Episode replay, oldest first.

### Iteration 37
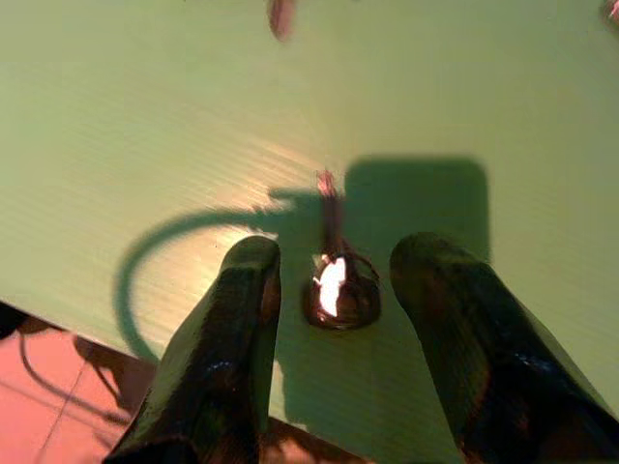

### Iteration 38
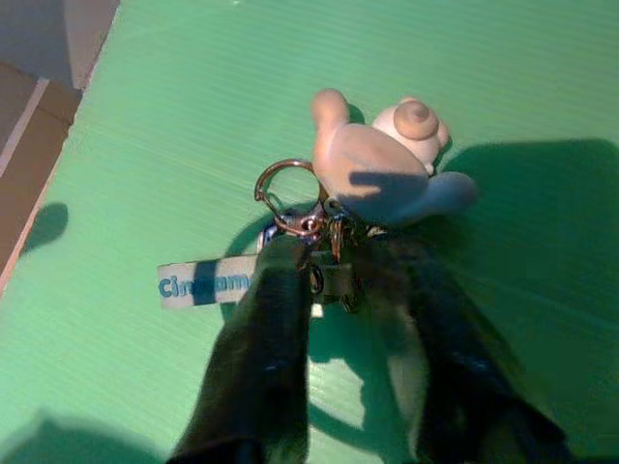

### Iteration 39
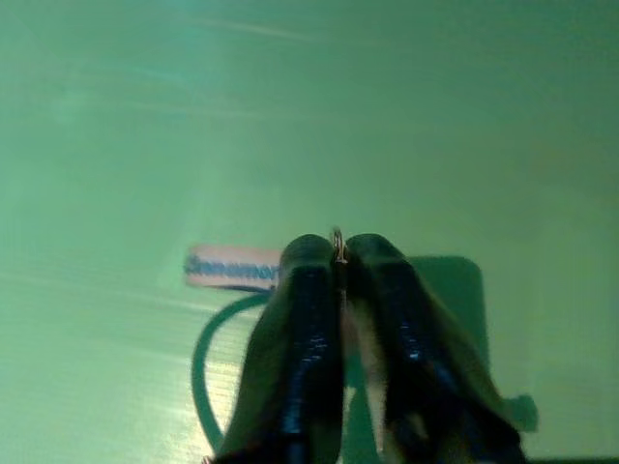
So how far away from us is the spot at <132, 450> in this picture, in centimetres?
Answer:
14.7cm
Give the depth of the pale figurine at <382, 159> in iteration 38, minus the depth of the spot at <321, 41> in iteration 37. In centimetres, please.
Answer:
-2.5cm
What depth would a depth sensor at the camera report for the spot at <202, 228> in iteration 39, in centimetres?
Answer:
18.3cm
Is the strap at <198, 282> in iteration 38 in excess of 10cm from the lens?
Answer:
yes
